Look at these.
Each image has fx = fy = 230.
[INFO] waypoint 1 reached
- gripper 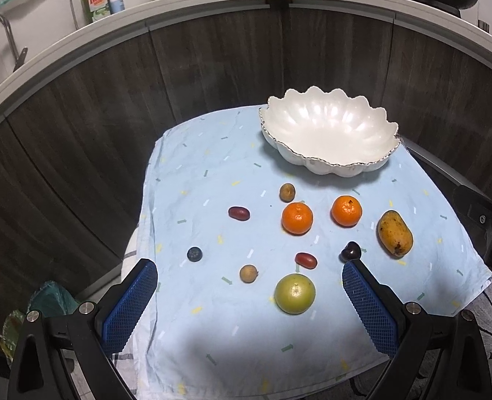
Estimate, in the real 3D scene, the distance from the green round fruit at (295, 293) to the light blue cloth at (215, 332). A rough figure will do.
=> 11 centimeters
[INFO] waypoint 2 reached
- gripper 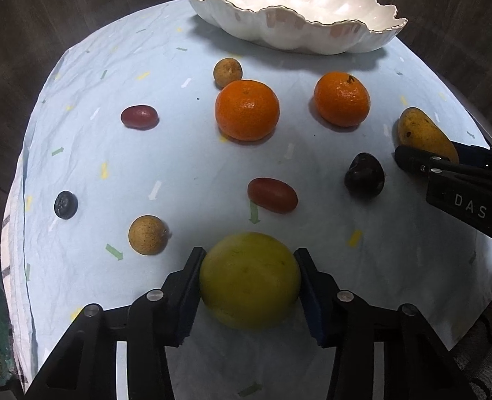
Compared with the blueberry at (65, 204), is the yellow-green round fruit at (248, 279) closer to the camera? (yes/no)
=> Yes
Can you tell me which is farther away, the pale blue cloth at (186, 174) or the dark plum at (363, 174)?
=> The pale blue cloth
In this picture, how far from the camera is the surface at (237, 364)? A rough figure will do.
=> 10 centimeters
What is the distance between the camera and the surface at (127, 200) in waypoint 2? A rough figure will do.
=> 14 centimeters
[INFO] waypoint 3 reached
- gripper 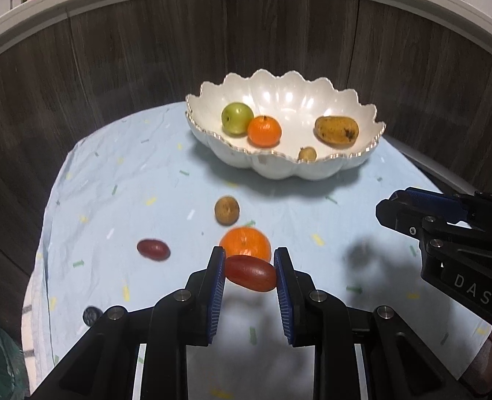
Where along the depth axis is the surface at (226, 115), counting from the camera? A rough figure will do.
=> 31 centimeters
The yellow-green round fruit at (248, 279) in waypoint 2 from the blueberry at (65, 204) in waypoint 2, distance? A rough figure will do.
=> 14 centimeters
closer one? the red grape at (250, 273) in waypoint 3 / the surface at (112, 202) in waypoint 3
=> The red grape at (250, 273) in waypoint 3
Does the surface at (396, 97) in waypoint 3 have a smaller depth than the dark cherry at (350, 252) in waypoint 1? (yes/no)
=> No
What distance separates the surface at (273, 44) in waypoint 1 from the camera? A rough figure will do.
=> 63 centimeters
